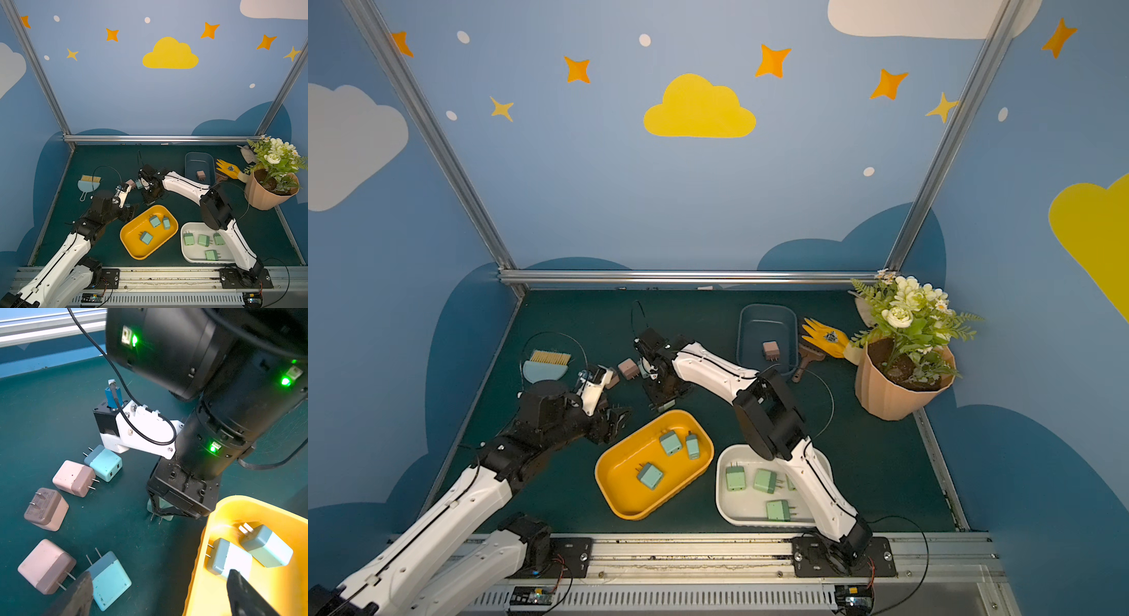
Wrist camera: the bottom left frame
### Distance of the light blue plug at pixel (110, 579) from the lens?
Roughly 7.5 inches.

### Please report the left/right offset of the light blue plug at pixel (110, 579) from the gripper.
Left 2.2 inches.

